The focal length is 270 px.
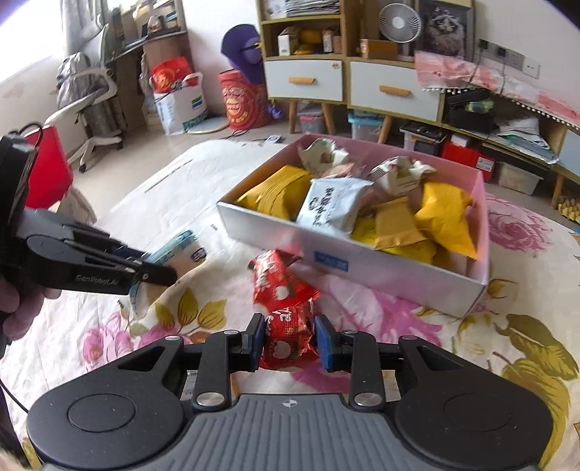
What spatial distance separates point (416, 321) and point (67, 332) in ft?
1.15

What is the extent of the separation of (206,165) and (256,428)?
44.0 cm

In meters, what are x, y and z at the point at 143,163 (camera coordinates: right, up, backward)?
(-0.850, 0.532, -1.312)

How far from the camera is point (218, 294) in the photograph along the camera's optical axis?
240 mm

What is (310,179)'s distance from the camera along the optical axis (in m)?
0.29

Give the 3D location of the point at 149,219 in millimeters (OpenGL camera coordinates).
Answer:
(-198, 52, -337)

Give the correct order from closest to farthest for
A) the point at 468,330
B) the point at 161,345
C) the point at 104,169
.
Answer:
1. the point at 161,345
2. the point at 468,330
3. the point at 104,169

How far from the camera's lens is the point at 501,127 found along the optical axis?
712 mm

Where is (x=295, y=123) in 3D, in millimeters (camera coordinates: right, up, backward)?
(22, 666, -1231)

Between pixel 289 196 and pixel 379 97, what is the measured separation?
924 mm

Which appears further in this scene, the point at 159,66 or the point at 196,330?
the point at 159,66

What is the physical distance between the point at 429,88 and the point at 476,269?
0.92 metres

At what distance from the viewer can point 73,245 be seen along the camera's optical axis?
148 millimetres

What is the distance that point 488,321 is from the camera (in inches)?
7.32

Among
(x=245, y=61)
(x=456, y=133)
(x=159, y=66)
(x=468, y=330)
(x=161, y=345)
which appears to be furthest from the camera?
(x=159, y=66)

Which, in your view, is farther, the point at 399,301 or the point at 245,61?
the point at 245,61

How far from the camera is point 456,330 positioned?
7.32 inches

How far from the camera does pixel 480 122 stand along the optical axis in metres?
0.73

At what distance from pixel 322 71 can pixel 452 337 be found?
3.621 ft

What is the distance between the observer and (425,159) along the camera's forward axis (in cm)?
29.8

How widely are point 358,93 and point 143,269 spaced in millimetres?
1068

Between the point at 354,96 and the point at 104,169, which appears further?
the point at 104,169

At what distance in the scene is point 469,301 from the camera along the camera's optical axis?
0.17 m
